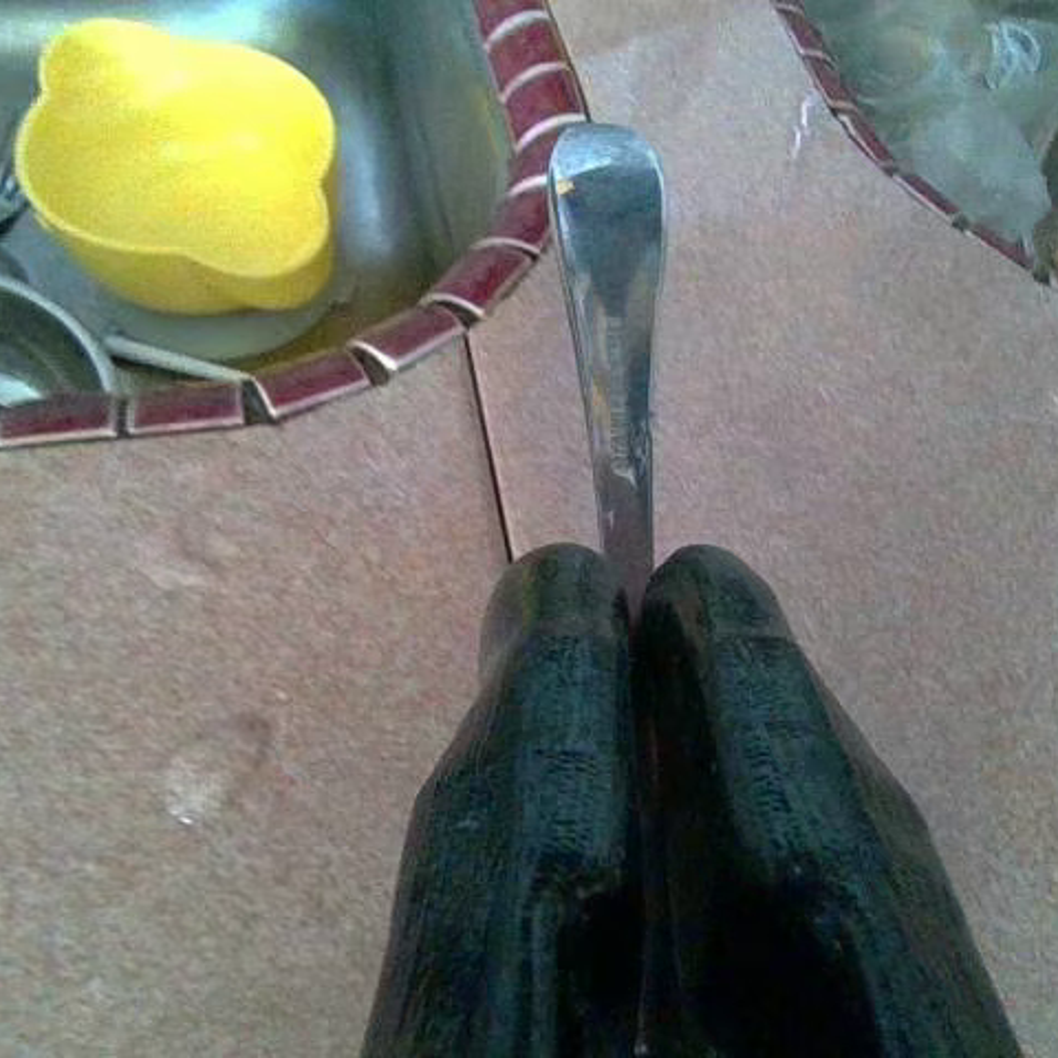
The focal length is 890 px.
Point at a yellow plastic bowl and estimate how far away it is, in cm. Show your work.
Pixel: (173, 155)
Endpoints: (19, 138), (327, 205)
Size in the image = √((327 − 19)² + (205 − 138)²) = 315 px
Physical size ≈ 10.5 cm
Distance from the camera = focal length × physical size ÷ size in the image = 890 × 10.5 ÷ 315 = 29.7 cm
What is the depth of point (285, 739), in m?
0.128
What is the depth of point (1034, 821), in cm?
14.1
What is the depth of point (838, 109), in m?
0.215
